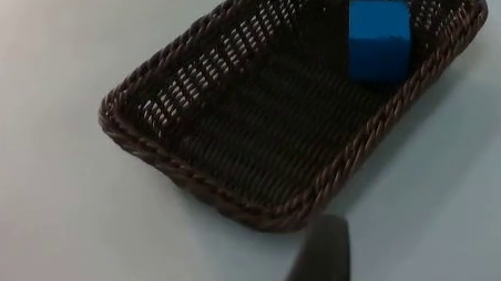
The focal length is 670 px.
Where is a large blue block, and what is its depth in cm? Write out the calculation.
Pixel: (379, 37)
Edges: (380, 0), (380, 82)
Size in pixels = 82 - 0 = 82 px
Real size ≈ 6.9 cm
Distance = focal length * real size / size in pixels = 670 * 6.9 / 82 = 56.4 cm
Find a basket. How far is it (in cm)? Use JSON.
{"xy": [419, 80], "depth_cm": 50.2}
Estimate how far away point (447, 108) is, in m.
0.574
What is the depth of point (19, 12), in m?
0.673
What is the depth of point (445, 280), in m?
0.464
